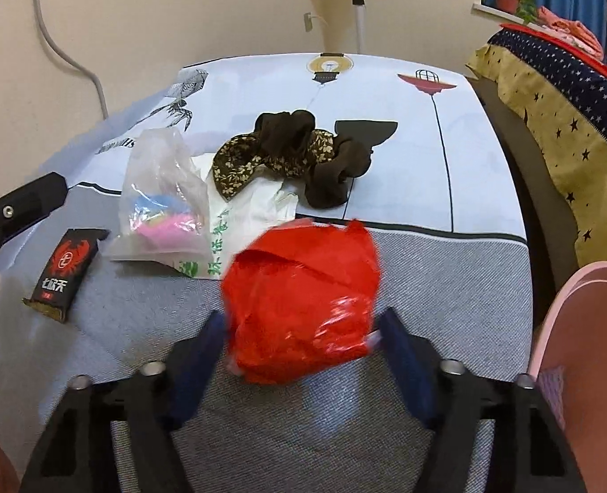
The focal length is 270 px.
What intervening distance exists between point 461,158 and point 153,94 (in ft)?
1.507

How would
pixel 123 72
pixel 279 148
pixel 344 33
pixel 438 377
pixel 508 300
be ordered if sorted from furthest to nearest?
pixel 344 33
pixel 123 72
pixel 279 148
pixel 508 300
pixel 438 377

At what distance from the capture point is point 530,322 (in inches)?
3.83

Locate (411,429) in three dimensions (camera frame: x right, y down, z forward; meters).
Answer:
(0.043, 0.073, 0.085)

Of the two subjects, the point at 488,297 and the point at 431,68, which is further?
the point at 431,68

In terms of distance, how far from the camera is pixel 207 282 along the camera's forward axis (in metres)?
0.143

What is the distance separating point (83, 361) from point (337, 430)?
0.150 m

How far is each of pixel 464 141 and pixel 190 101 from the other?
350mm

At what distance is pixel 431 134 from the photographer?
0.658 ft

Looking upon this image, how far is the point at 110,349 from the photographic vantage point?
4.75 inches

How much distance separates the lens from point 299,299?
9.7 centimetres

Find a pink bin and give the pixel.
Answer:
(604,355)

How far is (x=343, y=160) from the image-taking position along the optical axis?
0.151 meters

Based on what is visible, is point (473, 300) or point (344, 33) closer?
point (473, 300)

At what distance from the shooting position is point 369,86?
273 mm

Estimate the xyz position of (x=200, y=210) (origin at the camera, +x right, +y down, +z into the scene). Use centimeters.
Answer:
(-5.7, -2.0, 14.4)

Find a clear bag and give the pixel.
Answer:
(159,208)

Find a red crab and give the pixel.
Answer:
[64,266]

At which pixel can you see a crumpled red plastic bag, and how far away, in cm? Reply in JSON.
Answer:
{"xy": [302, 302], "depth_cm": 9.7}

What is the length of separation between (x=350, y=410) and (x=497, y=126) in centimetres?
87.0

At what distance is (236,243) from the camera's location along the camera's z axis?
0.147m
